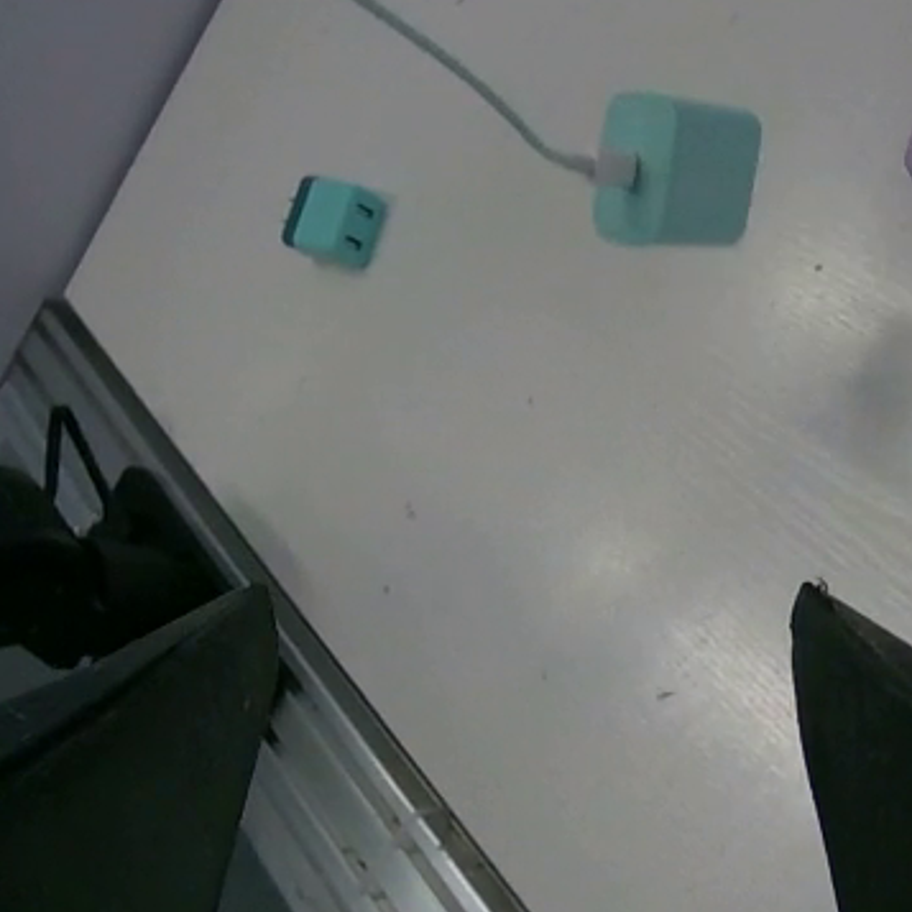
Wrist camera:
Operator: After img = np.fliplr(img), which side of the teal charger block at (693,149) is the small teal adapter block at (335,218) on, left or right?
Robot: right
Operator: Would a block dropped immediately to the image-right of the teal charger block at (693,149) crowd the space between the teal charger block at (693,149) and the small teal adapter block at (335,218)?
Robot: no
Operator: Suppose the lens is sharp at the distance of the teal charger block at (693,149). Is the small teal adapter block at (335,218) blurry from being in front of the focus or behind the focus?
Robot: behind the focus
